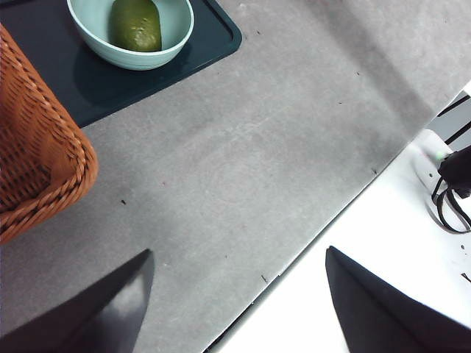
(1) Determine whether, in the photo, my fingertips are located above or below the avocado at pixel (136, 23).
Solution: below
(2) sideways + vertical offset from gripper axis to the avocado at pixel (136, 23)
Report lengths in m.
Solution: 0.108 m to the left and 0.098 m up
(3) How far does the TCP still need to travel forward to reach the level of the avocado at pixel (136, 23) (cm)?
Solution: about 27.2 cm
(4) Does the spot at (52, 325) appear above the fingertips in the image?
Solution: no
